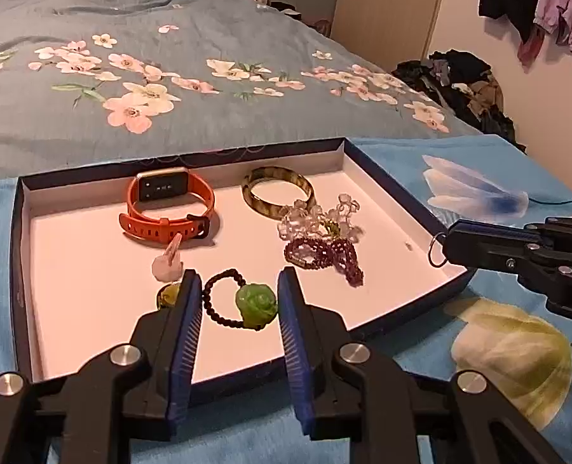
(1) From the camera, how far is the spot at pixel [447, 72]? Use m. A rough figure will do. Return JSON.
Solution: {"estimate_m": 1.55}
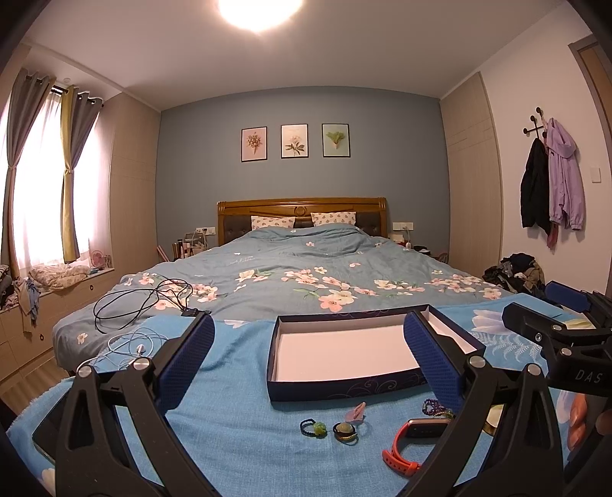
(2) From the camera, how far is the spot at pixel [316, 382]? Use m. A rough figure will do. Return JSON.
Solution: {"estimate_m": 0.23}
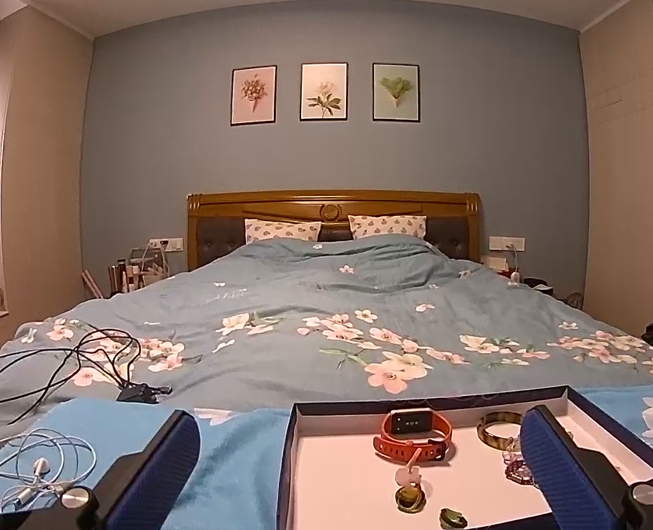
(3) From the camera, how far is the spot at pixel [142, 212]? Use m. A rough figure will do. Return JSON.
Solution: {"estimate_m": 2.52}
